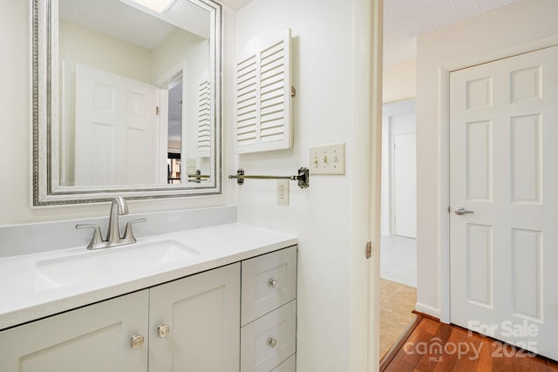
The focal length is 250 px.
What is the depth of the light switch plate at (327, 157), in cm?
108.8
